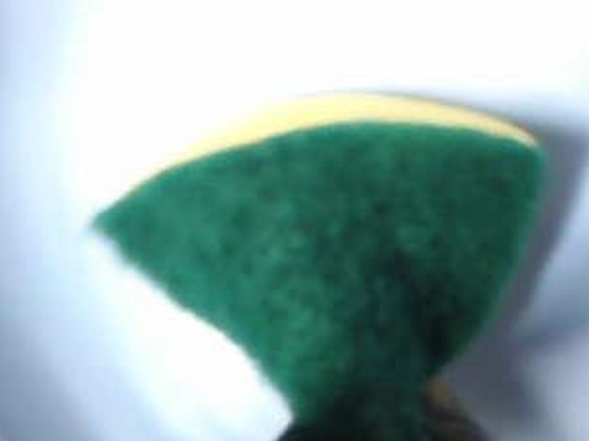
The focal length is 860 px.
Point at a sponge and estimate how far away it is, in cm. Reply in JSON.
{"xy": [346, 229], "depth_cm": 12.8}
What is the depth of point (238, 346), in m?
0.132
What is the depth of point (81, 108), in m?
0.157
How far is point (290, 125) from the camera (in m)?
0.143
